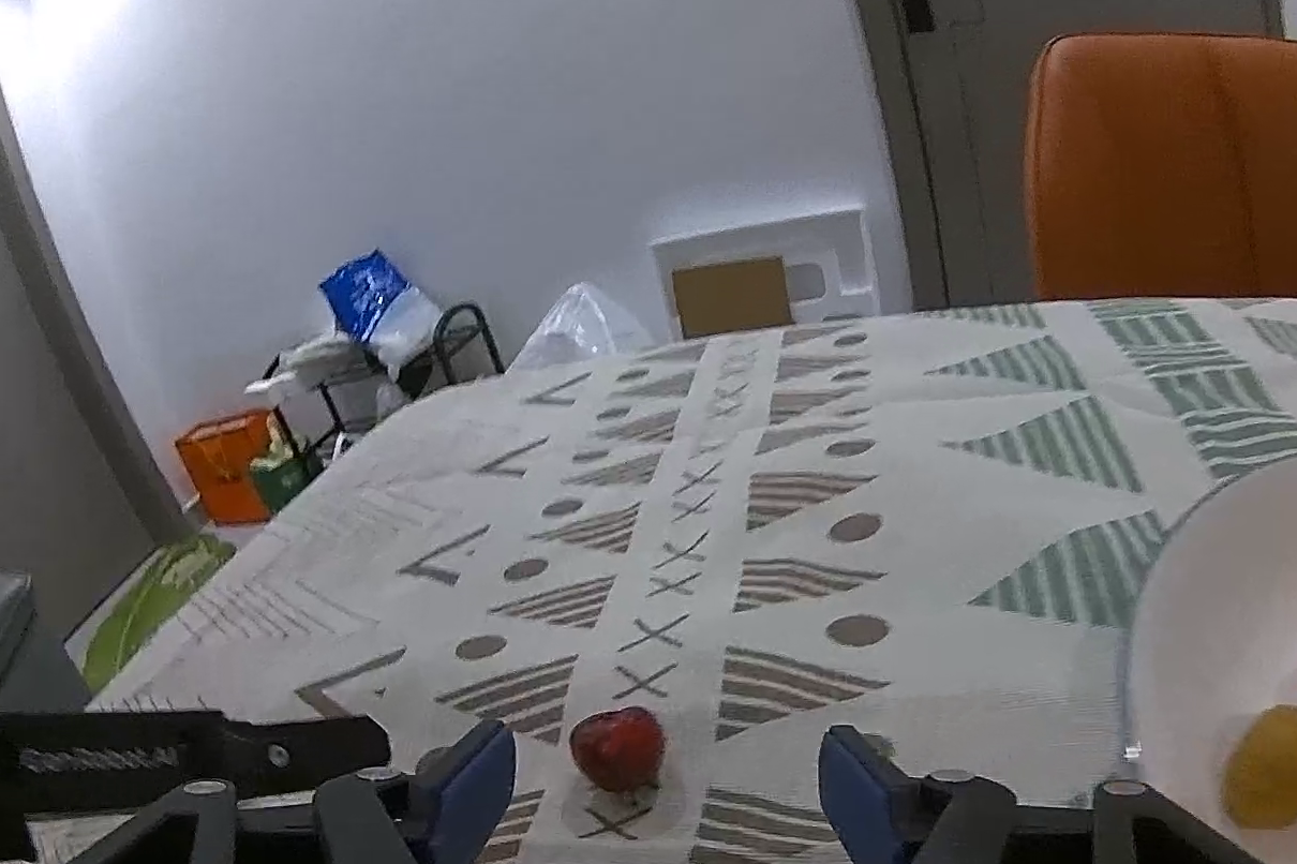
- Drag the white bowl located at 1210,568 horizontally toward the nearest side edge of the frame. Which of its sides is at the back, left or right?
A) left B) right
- A
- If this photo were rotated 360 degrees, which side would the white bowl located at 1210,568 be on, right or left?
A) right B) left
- A
